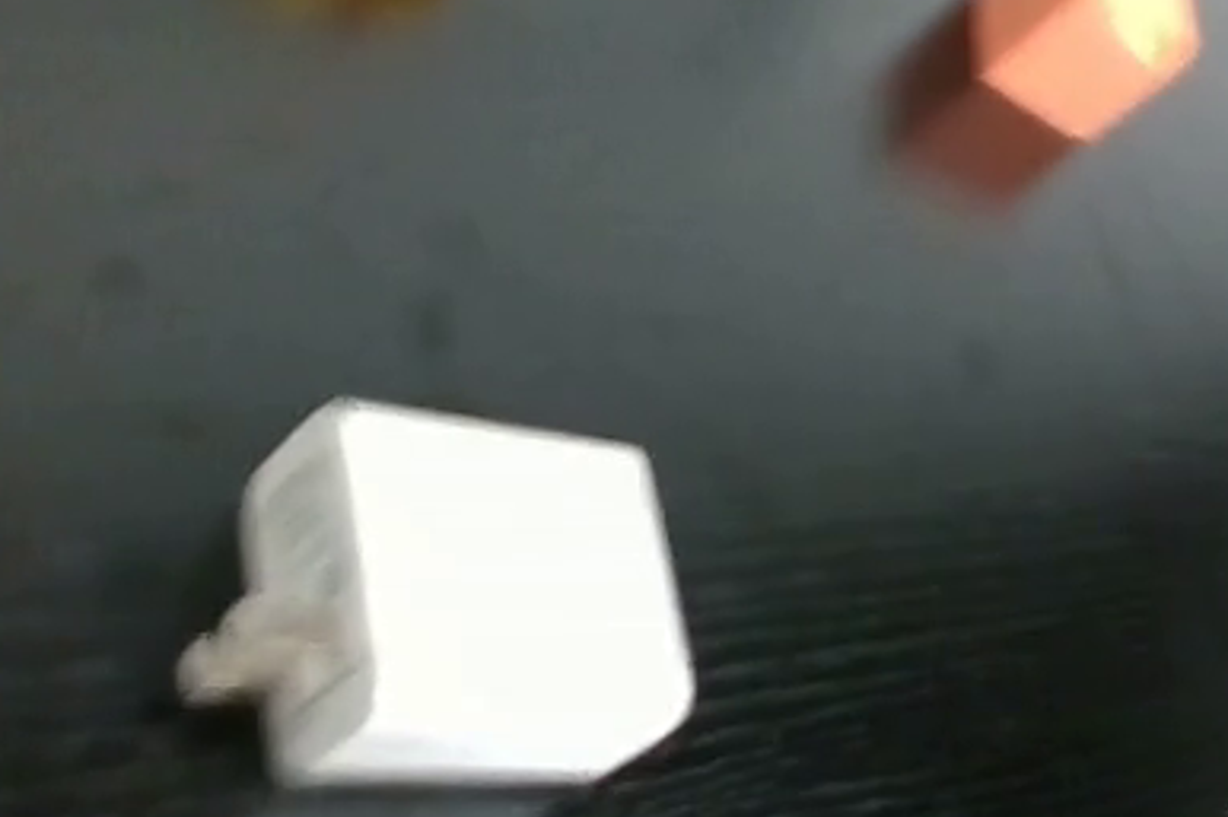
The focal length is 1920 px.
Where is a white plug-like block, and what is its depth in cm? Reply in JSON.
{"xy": [456, 618], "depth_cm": 25.2}
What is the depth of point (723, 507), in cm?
34.2
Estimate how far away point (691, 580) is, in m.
0.328
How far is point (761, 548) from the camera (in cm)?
34.3
